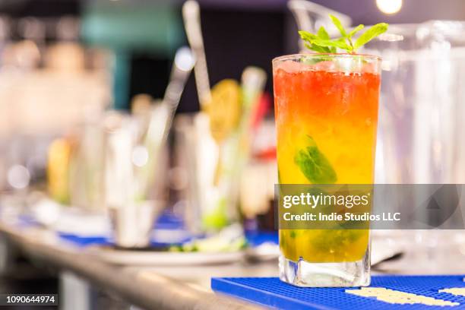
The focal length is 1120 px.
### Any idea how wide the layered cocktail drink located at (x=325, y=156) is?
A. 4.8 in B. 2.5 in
B. 2.5 in

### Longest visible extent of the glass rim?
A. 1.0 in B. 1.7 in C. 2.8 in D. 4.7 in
C. 2.8 in

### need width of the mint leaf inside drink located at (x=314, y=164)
0.7 in

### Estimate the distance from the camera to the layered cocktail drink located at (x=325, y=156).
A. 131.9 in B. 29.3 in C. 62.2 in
B. 29.3 in

